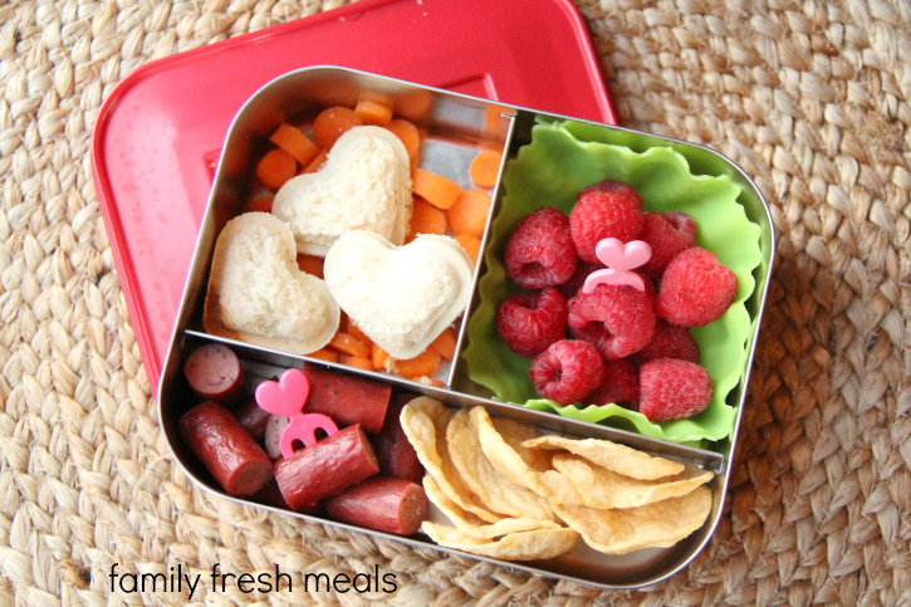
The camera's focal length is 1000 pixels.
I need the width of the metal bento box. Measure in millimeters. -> 205
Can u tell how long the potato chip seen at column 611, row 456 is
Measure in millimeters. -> 54
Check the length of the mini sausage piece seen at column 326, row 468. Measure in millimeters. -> 34
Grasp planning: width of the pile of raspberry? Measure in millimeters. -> 79
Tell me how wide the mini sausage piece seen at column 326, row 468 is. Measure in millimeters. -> 19
